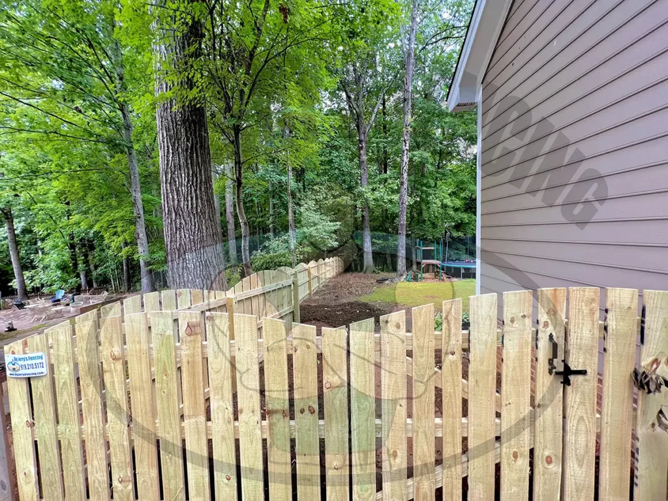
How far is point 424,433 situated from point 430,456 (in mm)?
105

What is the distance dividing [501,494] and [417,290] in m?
6.96

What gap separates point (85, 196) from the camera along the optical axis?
827 cm

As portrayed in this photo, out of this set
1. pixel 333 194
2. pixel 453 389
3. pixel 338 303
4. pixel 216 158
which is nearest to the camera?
pixel 453 389

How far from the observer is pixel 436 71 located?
547 inches

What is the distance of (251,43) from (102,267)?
17.7 metres

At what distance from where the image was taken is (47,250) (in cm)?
1538

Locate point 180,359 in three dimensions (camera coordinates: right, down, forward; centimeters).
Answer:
(-70, 49, 135)

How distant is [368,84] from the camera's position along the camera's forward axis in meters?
14.4

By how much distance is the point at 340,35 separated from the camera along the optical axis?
3.72 metres

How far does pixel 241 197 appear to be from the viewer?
165 inches

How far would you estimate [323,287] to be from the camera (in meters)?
8.77

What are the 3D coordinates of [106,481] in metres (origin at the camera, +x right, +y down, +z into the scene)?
(-1.02, 1.03, 1.32)

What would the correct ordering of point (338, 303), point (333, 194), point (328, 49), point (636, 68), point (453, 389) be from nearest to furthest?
1. point (453, 389)
2. point (636, 68)
3. point (328, 49)
4. point (338, 303)
5. point (333, 194)

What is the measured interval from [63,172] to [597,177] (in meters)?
10.3

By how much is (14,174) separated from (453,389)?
13159 mm

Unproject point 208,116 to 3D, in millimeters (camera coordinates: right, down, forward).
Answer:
(-1776, -1896, 4191)

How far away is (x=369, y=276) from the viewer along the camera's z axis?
1123cm

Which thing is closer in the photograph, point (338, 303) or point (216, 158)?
point (216, 158)

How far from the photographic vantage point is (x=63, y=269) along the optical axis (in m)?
15.3

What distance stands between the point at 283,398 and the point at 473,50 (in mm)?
4522

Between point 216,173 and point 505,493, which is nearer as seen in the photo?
point 505,493

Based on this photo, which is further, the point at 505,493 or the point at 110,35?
the point at 110,35
